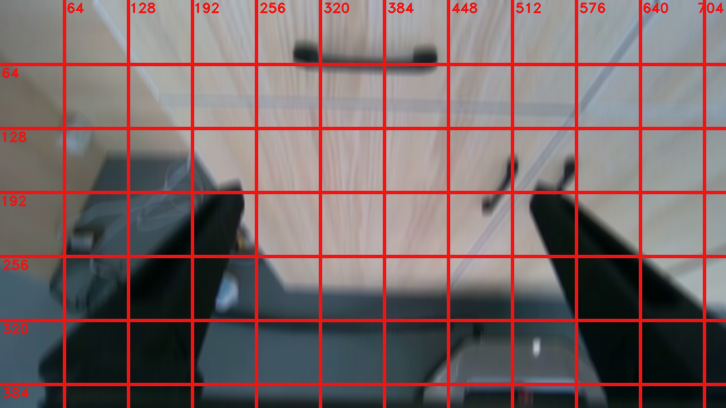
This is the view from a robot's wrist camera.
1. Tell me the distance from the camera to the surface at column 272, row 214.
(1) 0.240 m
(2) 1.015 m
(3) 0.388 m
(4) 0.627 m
4
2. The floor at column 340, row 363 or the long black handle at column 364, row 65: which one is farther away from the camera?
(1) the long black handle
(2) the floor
2
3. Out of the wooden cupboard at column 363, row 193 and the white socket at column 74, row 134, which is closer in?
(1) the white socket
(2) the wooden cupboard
2
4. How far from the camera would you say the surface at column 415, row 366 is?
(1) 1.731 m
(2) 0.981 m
2
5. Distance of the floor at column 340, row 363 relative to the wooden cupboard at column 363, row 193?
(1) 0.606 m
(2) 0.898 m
1
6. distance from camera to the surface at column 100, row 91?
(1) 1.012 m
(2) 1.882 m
1
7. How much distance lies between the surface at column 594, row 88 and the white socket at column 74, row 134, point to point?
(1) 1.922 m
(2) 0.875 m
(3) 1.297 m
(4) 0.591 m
3
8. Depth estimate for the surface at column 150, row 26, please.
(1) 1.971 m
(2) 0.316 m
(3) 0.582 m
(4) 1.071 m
2
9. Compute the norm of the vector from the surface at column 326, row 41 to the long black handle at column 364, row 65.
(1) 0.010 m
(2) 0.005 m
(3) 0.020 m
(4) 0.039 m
4
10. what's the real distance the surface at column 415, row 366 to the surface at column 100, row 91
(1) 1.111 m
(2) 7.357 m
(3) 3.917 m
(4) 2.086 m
1
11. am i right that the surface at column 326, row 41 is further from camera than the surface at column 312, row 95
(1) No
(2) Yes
1
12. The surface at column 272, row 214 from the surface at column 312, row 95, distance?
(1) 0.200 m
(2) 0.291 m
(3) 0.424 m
2
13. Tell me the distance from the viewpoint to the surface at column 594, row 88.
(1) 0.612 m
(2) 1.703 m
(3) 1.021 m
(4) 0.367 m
4
